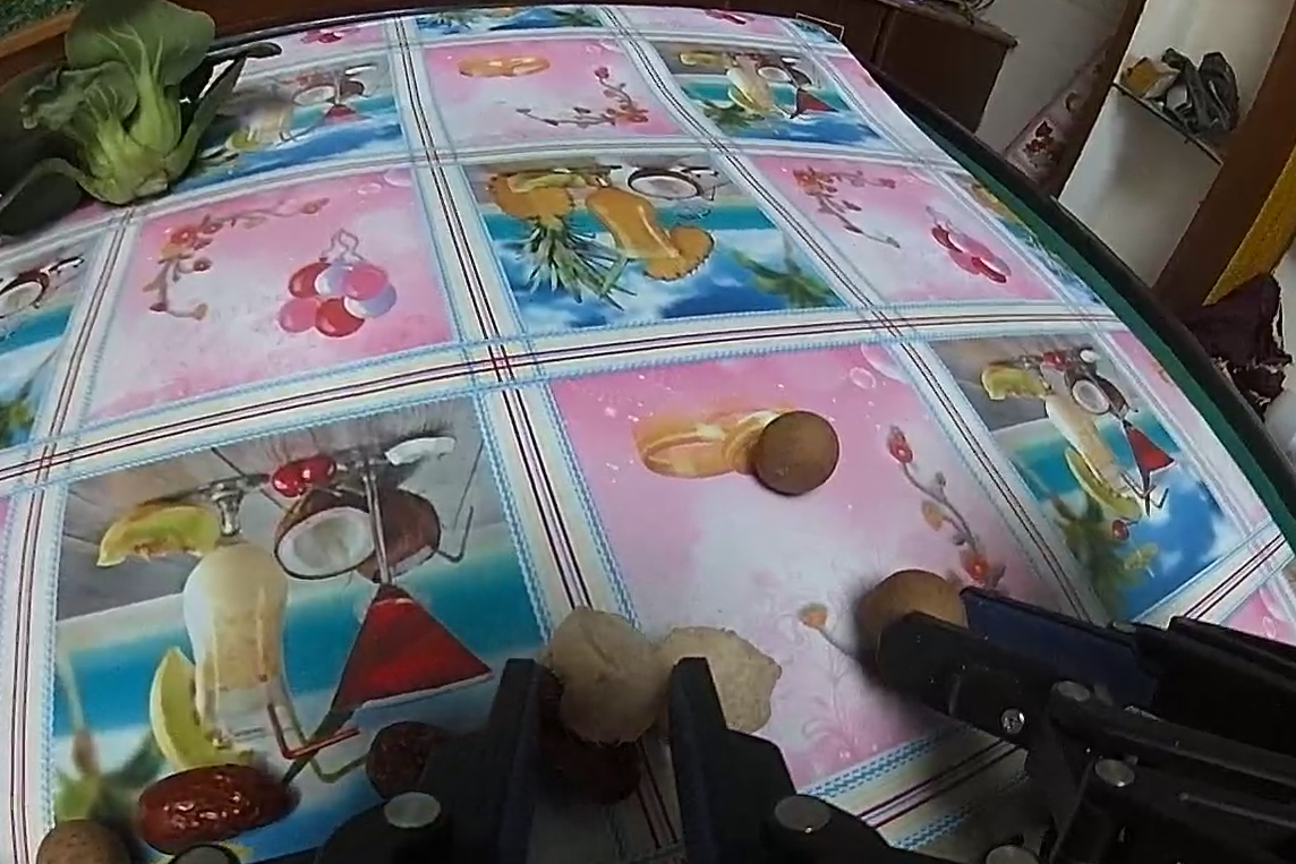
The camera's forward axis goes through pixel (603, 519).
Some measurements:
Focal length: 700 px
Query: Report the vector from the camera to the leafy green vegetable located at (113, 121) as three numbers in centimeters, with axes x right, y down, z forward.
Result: [-20.7, -16.4, 20.8]
